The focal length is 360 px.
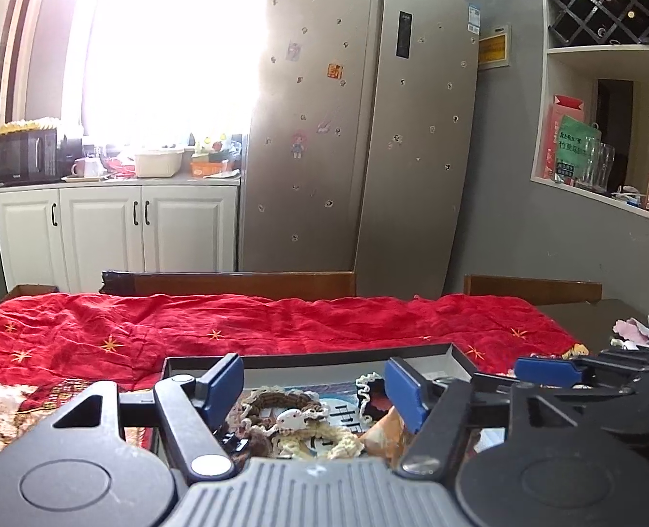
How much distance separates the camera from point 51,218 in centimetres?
140.2

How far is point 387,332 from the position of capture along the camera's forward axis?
0.498 meters

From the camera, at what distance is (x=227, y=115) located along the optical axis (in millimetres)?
1871

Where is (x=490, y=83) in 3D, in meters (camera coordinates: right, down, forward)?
(0.743, -0.807, 1.345)

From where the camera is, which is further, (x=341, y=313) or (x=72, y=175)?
(x=72, y=175)

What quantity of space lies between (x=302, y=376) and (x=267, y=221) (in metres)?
1.033

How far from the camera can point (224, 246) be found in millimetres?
1680

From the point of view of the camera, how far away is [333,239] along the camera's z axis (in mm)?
1420

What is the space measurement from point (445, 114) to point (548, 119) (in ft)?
1.441

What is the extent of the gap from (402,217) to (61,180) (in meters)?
1.629

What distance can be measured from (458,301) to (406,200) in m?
0.893

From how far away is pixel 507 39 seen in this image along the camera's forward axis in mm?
1194

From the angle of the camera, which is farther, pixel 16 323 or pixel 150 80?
pixel 150 80

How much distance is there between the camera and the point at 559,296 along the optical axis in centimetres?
78.0

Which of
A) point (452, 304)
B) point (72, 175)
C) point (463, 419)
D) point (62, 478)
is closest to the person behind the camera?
point (62, 478)

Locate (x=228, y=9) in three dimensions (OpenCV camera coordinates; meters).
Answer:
(-0.550, -1.491, 1.672)

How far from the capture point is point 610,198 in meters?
0.847

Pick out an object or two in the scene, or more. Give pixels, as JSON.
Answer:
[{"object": "brown scrunchie", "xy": [286, 403]}]
